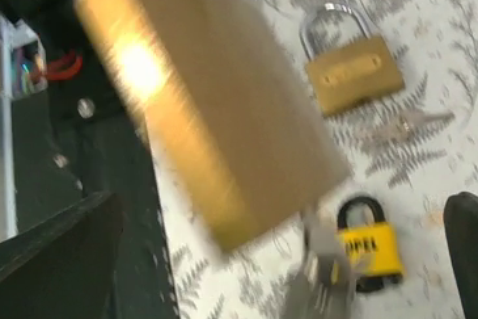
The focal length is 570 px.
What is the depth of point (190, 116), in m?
0.088
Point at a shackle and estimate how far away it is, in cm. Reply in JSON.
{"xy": [325, 8], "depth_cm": 49.2}
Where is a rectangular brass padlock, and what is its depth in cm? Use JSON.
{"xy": [352, 74], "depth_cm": 44.0}
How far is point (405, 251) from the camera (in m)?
0.393
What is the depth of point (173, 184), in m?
0.450
